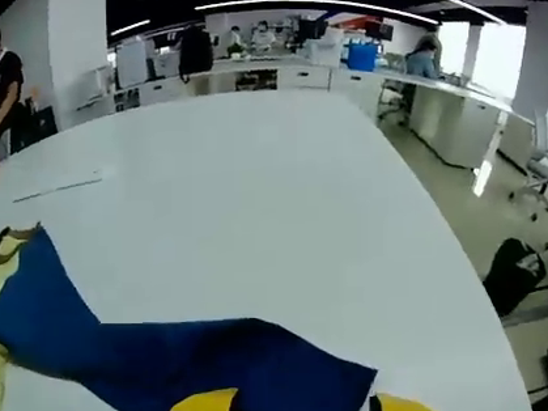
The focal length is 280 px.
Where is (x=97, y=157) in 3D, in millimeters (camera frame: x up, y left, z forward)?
(122, 378, 506)

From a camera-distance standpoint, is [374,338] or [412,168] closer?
[374,338]

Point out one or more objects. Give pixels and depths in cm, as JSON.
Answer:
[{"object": "blue sleeve", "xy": [171, 364], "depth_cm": 13.1}, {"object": "floor", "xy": [475, 224], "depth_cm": 153.8}]

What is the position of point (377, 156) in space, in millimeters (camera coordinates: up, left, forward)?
(81, -157, 407)

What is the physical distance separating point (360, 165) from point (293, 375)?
1.027ft

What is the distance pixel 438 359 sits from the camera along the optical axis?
0.138 meters

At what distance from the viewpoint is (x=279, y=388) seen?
11.8 cm

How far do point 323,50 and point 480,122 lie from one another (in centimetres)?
156.0

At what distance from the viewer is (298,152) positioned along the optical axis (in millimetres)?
415

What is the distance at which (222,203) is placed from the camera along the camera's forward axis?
305 millimetres

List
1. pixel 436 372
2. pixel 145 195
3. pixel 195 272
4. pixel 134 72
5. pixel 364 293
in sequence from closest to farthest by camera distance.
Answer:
pixel 436 372
pixel 364 293
pixel 195 272
pixel 145 195
pixel 134 72

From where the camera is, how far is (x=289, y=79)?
79.78 inches

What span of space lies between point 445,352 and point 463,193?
7.346 ft

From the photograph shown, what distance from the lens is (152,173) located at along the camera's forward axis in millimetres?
394

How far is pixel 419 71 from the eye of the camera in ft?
7.766

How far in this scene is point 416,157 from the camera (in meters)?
2.352

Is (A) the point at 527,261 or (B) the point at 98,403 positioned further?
(A) the point at 527,261

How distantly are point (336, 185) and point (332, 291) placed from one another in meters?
0.164
